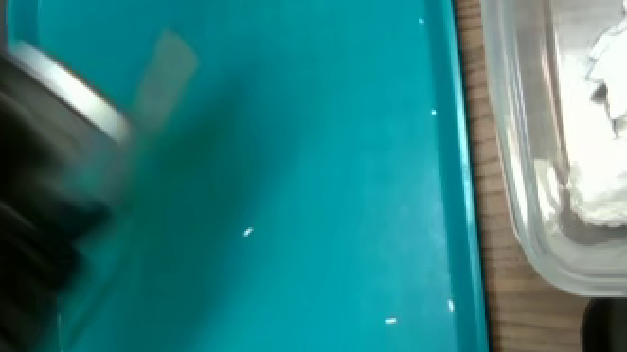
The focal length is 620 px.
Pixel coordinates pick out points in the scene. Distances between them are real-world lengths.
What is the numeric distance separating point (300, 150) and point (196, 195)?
7.4cm

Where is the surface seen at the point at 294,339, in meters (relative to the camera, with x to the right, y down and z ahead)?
(-0.011, 0.091, 0.339)

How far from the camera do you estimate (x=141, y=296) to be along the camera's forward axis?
1.266 ft

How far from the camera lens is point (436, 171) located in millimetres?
309

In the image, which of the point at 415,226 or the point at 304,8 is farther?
the point at 304,8

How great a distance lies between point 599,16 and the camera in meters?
0.276

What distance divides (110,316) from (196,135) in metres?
0.134

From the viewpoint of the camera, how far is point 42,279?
0.226 m

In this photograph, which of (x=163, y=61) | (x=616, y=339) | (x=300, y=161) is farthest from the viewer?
(x=163, y=61)

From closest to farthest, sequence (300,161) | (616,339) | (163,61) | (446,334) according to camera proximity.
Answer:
(616,339), (446,334), (300,161), (163,61)

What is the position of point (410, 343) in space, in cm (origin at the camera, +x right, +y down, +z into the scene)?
(4.9, 8.5, 31.2)

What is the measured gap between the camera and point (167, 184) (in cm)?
37.9

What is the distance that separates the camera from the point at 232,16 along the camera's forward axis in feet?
1.187

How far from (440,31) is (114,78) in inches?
8.46

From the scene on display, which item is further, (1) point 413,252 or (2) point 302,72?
(2) point 302,72

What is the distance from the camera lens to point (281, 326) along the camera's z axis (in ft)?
1.126

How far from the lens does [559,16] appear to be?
0.929 feet

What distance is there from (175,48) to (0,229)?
0.188 m

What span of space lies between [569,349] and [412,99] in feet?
0.458

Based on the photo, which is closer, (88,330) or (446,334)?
(446,334)

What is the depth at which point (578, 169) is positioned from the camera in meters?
0.268

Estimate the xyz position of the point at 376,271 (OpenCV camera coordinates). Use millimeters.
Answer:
(32, 50, 321)

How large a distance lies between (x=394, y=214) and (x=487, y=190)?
0.048m
